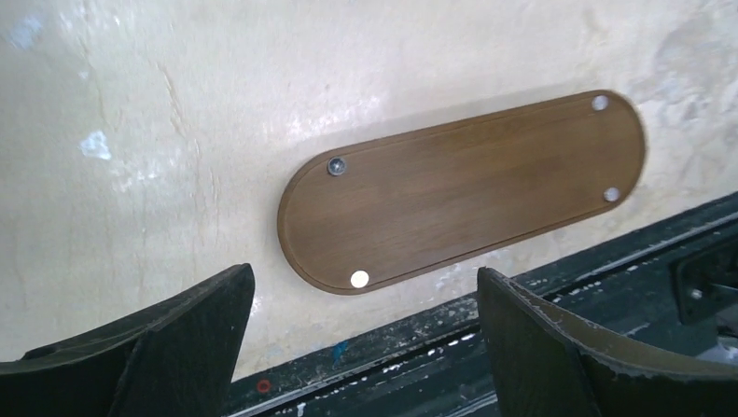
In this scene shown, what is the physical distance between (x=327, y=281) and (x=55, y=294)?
168 mm

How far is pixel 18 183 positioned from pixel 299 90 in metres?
0.175

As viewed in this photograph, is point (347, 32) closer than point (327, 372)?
Yes

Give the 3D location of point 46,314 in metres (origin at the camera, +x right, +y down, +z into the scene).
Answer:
(-0.200, 0.066, 0.255)

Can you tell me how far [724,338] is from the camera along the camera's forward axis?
0.417 m

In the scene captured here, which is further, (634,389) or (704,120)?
(704,120)

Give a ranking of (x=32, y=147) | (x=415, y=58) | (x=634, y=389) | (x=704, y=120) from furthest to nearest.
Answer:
1. (x=704, y=120)
2. (x=415, y=58)
3. (x=32, y=147)
4. (x=634, y=389)

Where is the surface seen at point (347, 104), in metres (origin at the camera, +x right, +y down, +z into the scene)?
(-0.015, -0.073, 0.286)

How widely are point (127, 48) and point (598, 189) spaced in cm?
35.4

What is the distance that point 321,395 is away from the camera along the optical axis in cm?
31.0

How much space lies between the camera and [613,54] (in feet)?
1.118

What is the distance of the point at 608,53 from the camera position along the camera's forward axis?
1.115ft

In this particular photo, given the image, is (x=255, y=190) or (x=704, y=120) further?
(x=704, y=120)

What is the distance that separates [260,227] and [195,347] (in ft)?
0.599

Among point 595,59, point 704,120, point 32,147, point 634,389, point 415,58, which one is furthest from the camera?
point 704,120

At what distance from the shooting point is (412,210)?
0.282 metres

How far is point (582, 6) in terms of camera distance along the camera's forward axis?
1.072ft

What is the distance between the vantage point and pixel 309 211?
0.264m

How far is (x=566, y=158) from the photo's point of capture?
311 mm

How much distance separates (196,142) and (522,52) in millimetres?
255

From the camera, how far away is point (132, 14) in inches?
9.67

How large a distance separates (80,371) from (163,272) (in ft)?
0.735

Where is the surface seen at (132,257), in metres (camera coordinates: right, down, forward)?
(-0.152, 0.031, 0.263)
